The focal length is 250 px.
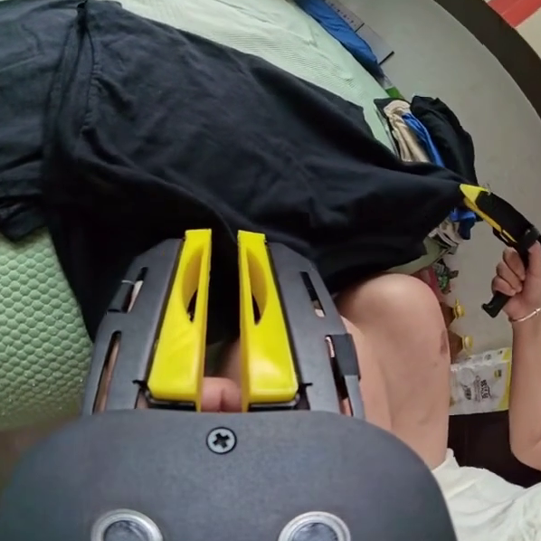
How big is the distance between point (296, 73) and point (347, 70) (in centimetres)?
51.6

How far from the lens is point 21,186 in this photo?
12.1 cm

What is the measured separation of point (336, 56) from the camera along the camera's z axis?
81.7cm

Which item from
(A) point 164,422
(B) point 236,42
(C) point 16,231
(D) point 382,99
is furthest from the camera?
(D) point 382,99

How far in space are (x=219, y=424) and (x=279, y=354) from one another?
3.0cm

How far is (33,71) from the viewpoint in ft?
0.405

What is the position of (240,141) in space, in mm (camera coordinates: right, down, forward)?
(-30, -143, 259)

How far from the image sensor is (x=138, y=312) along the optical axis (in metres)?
0.076

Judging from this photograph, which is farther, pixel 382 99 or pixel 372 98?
pixel 372 98

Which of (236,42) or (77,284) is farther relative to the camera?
(236,42)

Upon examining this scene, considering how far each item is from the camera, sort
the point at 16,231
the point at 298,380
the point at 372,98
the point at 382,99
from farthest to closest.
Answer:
the point at 372,98 → the point at 382,99 → the point at 16,231 → the point at 298,380

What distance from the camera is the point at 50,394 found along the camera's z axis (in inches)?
5.38

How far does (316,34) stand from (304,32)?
0.518 ft

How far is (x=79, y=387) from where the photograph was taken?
154 millimetres

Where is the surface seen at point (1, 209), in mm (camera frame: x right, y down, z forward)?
(-191, -40, 111)

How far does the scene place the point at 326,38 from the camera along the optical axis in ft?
3.056

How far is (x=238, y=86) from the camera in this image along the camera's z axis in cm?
28.9

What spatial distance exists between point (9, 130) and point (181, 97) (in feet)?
0.586

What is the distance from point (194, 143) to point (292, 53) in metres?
0.557

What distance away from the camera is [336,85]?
0.593 m

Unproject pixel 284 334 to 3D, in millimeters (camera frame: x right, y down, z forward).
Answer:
(5, 21, 82)

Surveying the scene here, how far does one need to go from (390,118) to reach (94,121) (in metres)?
0.759

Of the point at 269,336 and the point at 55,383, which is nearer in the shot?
the point at 269,336
